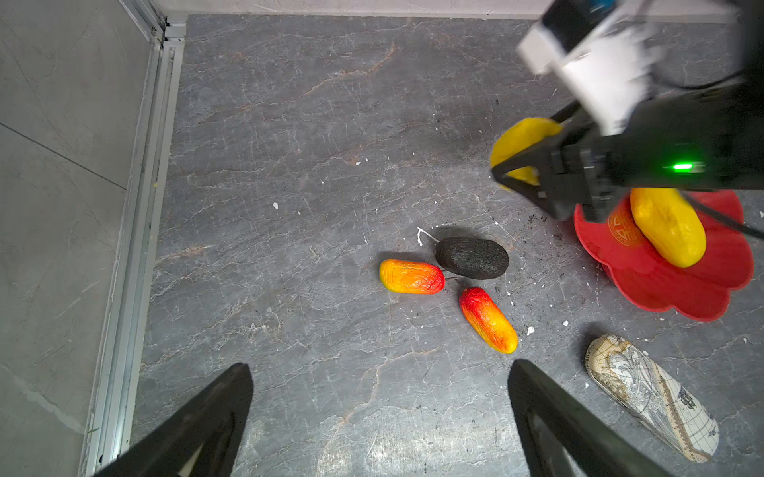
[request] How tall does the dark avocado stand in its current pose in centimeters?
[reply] I'd say 4.8 centimeters.
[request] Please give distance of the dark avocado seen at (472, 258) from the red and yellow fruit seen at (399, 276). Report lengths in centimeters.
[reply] About 9.2 centimeters, straight-line.
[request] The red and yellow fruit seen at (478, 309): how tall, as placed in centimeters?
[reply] It's 3.9 centimeters tall.
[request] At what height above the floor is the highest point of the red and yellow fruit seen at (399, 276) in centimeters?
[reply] Its top is 3.5 centimeters up.
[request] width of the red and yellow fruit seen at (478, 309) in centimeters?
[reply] The red and yellow fruit seen at (478, 309): about 3.8 centimeters.
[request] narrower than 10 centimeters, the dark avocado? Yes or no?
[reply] yes
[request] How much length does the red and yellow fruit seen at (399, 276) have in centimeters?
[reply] I'd say 8.0 centimeters.
